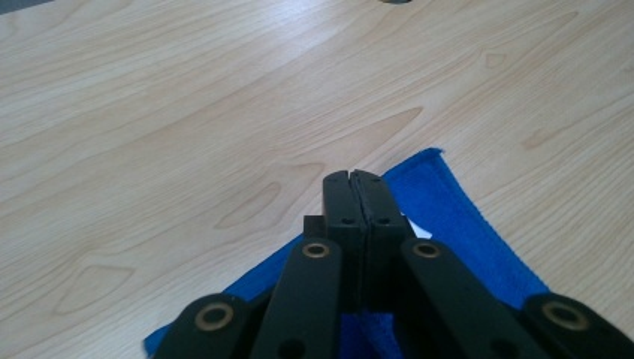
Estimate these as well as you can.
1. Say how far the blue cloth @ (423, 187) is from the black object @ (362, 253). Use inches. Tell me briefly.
distance from the blue cloth @ (423, 187) to the black object @ (362, 253) is roughly 3.2 inches
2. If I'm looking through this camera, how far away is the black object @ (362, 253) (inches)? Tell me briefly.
In camera coordinates, the black object @ (362, 253) has a depth of 4.0 inches.
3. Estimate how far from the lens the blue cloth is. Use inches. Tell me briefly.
Measured from the camera, the blue cloth is 6.6 inches away.
